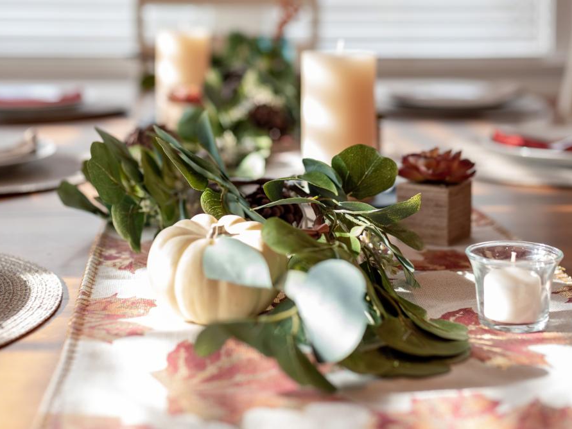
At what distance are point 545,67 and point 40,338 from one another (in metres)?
2.95

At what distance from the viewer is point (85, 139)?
1.46 metres

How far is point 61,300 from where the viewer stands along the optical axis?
633mm

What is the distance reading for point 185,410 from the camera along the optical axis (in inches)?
17.0

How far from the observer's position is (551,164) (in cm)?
119

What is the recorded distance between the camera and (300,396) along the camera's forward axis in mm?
446

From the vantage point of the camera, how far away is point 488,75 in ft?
10.4

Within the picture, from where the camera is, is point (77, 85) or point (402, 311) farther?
point (77, 85)

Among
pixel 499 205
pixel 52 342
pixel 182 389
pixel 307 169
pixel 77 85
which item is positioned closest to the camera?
pixel 182 389

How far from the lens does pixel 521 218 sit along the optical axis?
923 mm

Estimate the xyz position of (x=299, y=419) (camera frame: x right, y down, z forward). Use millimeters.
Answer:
(7, 110, 419)

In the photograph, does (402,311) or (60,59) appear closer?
(402,311)

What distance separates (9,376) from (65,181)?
371mm

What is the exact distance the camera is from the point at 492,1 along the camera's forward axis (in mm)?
3268

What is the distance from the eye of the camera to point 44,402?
1.44ft

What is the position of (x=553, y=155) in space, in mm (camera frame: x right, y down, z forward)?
(397, -88, 1155)

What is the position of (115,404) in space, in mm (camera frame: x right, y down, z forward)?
(-97, 108, 441)

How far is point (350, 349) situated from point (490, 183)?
2.44 feet

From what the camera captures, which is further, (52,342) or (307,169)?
(307,169)

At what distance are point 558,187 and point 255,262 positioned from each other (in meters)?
0.72

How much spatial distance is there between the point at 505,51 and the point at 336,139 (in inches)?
99.9

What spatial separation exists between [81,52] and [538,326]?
2.86 m

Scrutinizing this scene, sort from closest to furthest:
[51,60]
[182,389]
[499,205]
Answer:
[182,389]
[499,205]
[51,60]
